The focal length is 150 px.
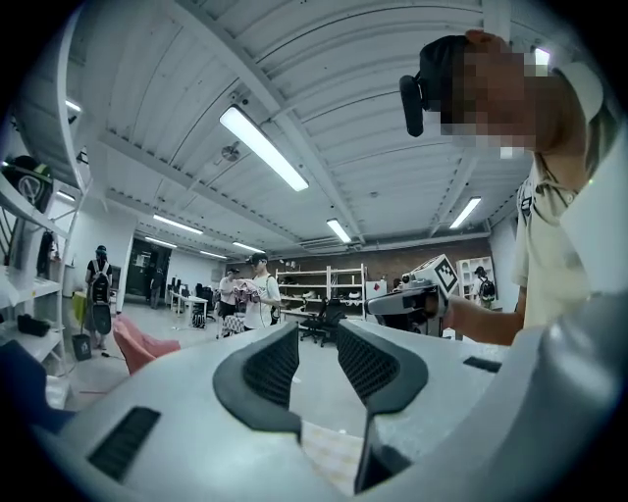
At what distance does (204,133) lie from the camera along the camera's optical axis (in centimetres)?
125.4

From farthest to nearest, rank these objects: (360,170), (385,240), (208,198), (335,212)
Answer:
(385,240)
(335,212)
(208,198)
(360,170)

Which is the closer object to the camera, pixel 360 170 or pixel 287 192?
pixel 360 170

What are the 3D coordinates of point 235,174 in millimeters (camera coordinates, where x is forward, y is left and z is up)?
(2001, 1248, 1173)

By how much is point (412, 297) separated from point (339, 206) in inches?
98.66

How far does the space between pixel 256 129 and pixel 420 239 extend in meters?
4.475

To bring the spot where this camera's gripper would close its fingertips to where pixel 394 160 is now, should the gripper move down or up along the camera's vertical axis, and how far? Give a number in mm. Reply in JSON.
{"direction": "up", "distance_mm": 1264}

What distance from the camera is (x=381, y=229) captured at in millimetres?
3913

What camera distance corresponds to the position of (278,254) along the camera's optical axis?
5674 mm

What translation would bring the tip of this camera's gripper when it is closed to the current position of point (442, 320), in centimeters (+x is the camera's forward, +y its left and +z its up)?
(10.0, -22.8, -7.9)

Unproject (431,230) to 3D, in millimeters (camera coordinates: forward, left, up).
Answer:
(3402, -3141, 494)

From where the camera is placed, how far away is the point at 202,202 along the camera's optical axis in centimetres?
265.6

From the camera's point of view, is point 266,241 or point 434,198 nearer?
point 434,198

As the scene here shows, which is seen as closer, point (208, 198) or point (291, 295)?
point (208, 198)

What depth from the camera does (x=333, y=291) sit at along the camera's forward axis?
4.325 metres

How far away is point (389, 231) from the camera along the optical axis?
3990 millimetres

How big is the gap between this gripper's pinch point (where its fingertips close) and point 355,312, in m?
4.182

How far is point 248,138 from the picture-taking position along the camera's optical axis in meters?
1.096

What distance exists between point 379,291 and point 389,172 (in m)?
2.894

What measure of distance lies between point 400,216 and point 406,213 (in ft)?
0.543

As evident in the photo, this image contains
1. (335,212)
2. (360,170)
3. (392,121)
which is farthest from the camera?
(335,212)

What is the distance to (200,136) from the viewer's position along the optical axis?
4.200 ft

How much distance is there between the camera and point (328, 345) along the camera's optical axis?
10.394ft

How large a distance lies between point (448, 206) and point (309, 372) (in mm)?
3870

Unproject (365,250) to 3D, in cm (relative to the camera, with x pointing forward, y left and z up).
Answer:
(453.7, -158.8, -4.5)

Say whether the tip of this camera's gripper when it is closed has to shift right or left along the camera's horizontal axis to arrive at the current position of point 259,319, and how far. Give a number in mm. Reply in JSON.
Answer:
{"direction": "left", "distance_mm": 667}

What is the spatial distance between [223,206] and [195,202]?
873mm
